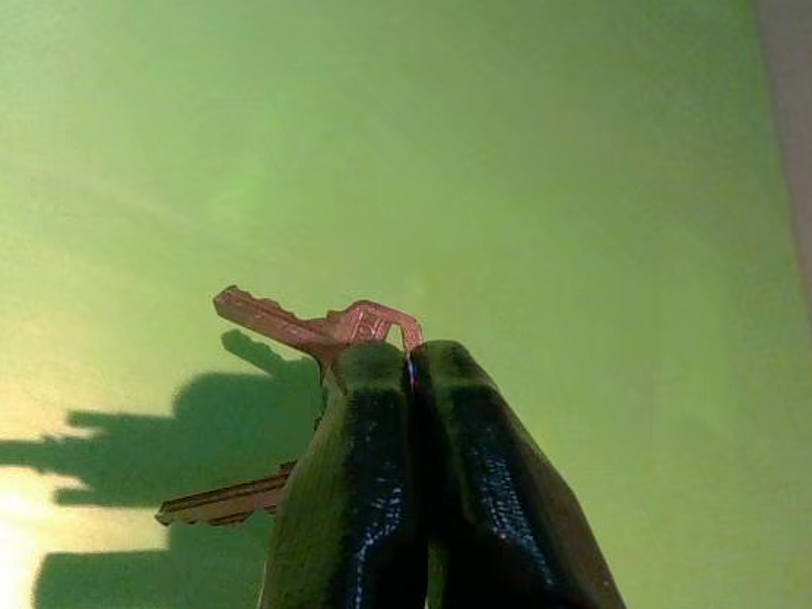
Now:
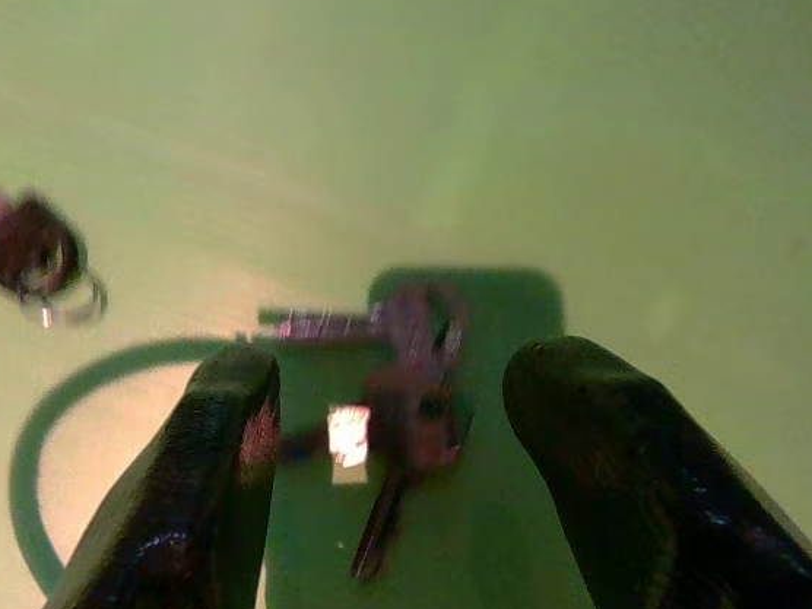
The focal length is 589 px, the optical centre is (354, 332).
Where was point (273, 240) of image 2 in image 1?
[83, 228]
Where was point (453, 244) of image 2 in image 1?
[247, 235]
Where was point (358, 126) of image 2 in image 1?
[160, 138]
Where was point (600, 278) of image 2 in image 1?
[368, 263]
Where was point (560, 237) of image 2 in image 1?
[334, 231]
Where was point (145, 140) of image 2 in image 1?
out of view
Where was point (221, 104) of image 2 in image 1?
[27, 110]
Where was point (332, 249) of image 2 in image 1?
[140, 236]
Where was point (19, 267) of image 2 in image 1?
out of view
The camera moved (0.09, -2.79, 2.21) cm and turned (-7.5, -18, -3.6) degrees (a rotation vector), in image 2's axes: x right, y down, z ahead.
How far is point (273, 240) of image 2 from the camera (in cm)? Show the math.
In image 1: (83, 228)
Lens distortion: small
Without the rotation = (83, 228) rotated by (7.5, 18, 3.6) degrees = (289, 148)
Shift in y = 148 − 240 = -92 px
Pixels from centre = 148 − 332 = -184 px
Depth = (focal length × move down − pixels from centre × move ahead) / shift = (589 × (-2.79) − (-184) × 2.21) / (-92) = (-1643.31 − (-406.64)) / (-92) = -1236.67 / (-92) = 13.4 cm
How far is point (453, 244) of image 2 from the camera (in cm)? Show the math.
In image 1: (247, 235)
Lens distortion: small
Without the rotation = (247, 235) rotated by (7.5, 18, 3.6) degrees = (442, 153)
Shift in y = 153 − 244 = -91 px
Pixels from centre = 153 − 332 = -179 px
Depth = (focal length × move down − pixels from centre × move ahead) / shift = (589 × (-2.79) − (-179) × 2.21) / (-91) = (-1643.31 − (-395.59)) / (-91) = -1247.72 / (-91) = 13.7 cm
